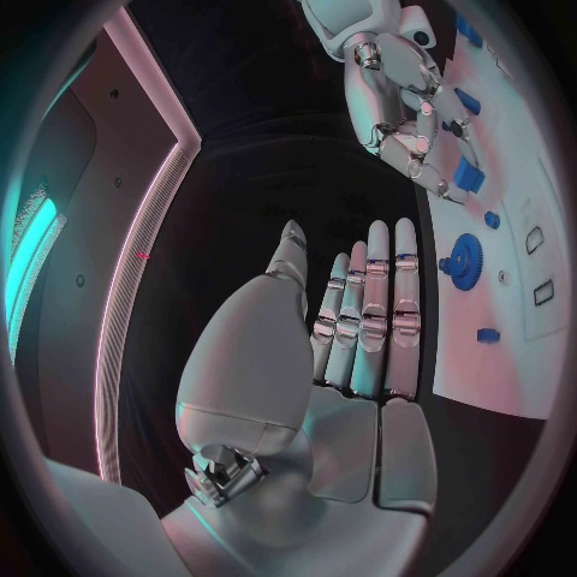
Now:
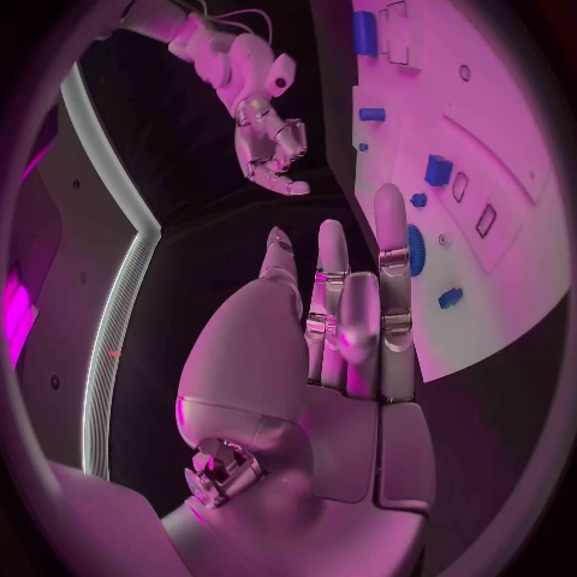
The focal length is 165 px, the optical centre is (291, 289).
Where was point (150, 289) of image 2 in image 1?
[185, 199]
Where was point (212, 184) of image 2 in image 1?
[262, 105]
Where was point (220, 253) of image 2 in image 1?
[262, 177]
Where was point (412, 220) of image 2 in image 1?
[479, 235]
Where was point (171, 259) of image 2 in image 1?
[209, 173]
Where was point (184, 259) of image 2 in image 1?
[223, 175]
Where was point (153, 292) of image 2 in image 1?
[187, 203]
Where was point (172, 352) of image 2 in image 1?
[199, 266]
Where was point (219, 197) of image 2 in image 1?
[268, 120]
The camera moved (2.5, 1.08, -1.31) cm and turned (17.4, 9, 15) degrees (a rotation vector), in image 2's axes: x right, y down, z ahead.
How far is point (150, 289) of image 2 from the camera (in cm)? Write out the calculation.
Match in image 1: (185, 199)
Lens distortion: too large to triangulate
Estimated depth: about 99.3 cm
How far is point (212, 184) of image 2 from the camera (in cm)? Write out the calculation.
Match in image 1: (262, 105)
Lens distortion: too large to triangulate
Estimated depth: about 127.0 cm
